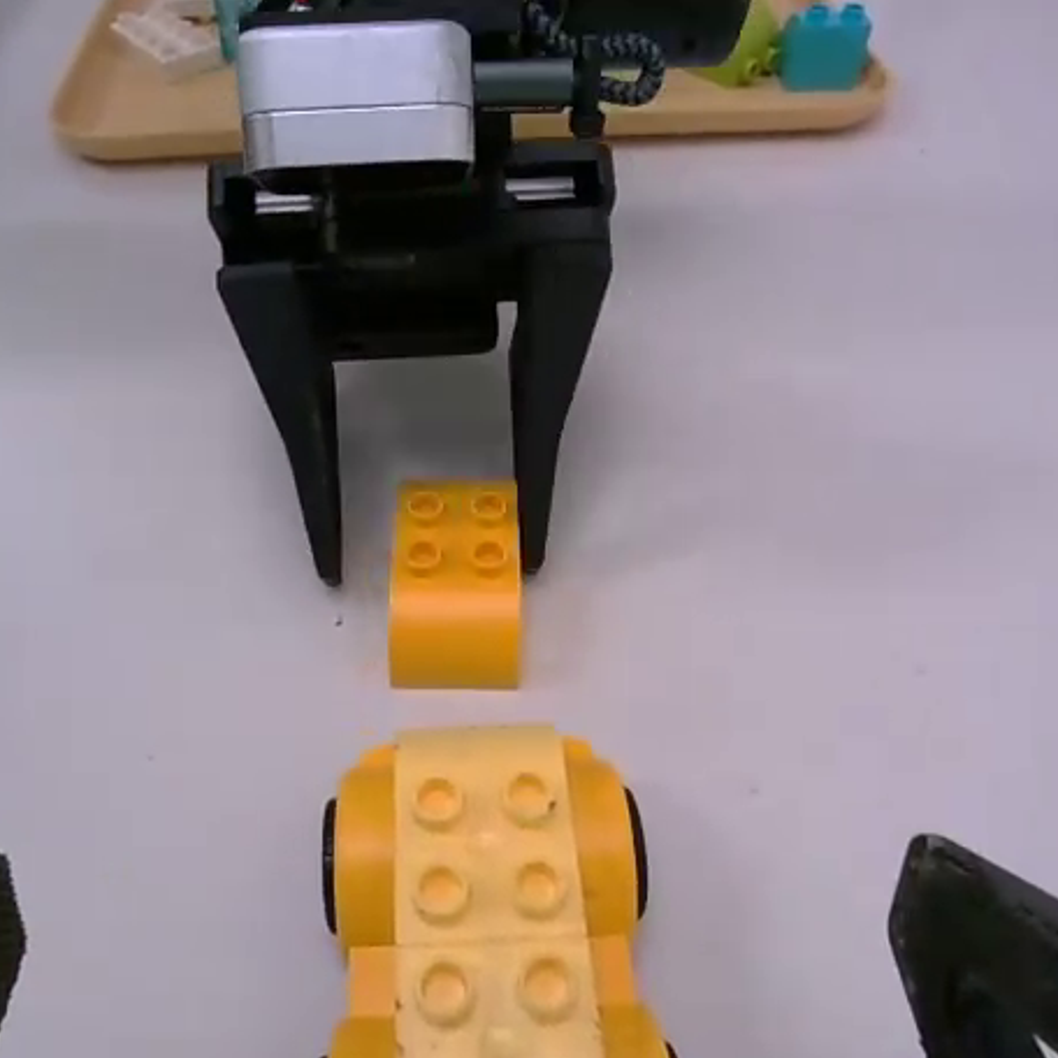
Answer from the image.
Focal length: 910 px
[request] If someone looked at this image through the back of the sheet, on which side of the blue block @ [827, 40] would they see the yellow block @ [455, 555], right or left?
[reply] right
[request] Sliding the camera sideways to centre the blue block @ [827, 40], which way should it move, left or right?
[reply] right
[request] If depth keying removed only the more distant of the blue block @ [827, 40] and the yellow block @ [455, 555], would the yellow block @ [455, 555] disappear from the picture?
[reply] no
[request] Rebuilding this photo as paper cutout layers, should the blue block @ [827, 40] be placed behind the yellow block @ [455, 555]?
[reply] yes
